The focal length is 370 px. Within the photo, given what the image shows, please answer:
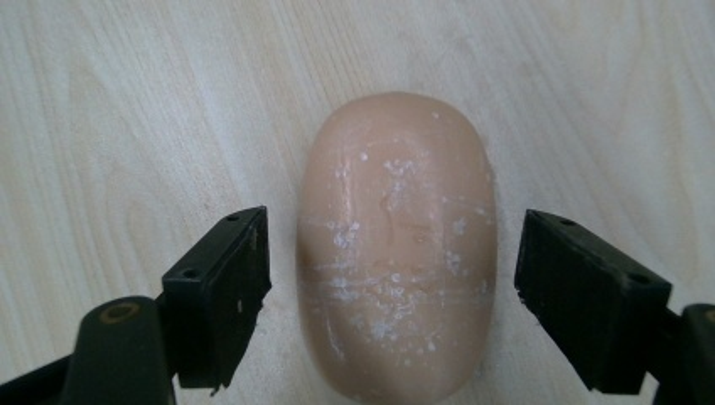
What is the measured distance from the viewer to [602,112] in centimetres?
12.3

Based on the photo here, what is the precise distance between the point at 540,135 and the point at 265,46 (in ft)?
0.32

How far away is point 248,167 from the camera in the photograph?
0.12 metres

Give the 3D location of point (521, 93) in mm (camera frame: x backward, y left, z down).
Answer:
(-124, -56, -37)

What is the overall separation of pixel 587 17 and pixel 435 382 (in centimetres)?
12.8

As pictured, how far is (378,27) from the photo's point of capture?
0.409 feet

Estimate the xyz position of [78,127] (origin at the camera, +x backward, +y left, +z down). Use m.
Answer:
(-0.125, 0.095, -0.026)

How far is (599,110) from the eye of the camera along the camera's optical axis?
0.404 ft

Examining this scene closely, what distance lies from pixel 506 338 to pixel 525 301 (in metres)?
0.04

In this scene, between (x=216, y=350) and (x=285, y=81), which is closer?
(x=216, y=350)

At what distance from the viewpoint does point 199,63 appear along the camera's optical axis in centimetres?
12.5

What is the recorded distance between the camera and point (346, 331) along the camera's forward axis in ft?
0.32

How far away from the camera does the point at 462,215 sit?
0.322 feet

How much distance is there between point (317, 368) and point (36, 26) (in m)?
0.15

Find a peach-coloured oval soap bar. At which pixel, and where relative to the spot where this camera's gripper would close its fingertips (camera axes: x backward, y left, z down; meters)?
(397,245), offset (0.016, -0.002, 0.003)

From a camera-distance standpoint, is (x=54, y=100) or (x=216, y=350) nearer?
(x=216, y=350)

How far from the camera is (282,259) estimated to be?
0.12 meters

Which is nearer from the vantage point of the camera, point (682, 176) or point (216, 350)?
point (216, 350)
